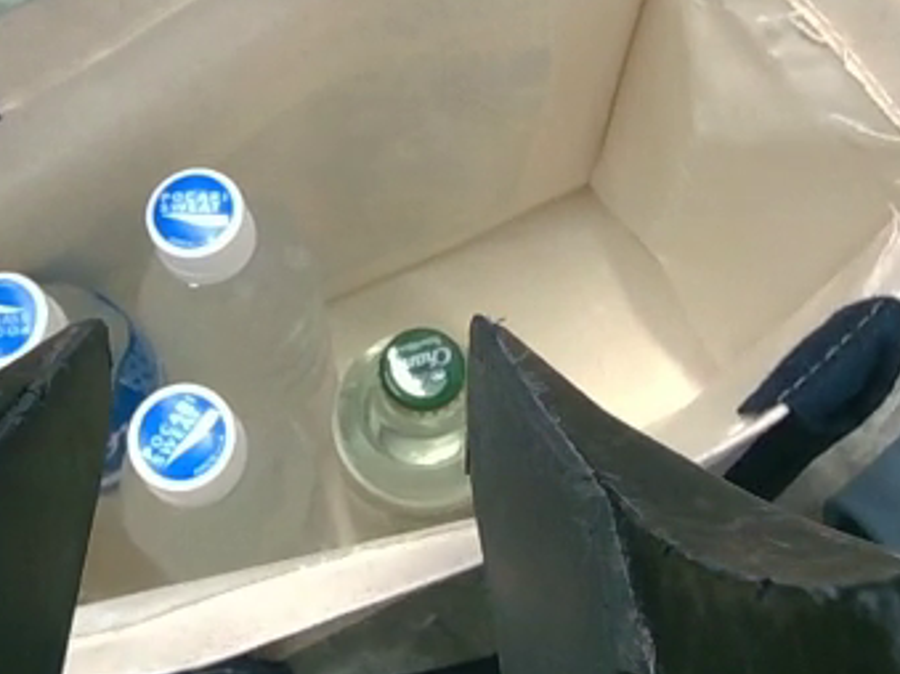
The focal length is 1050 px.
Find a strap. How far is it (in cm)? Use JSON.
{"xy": [819, 364], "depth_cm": 22.7}
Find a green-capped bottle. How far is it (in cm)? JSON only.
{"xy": [420, 370], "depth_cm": 32.4}
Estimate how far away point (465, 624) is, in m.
0.448
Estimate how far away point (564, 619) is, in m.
0.084
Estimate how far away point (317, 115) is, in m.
0.389
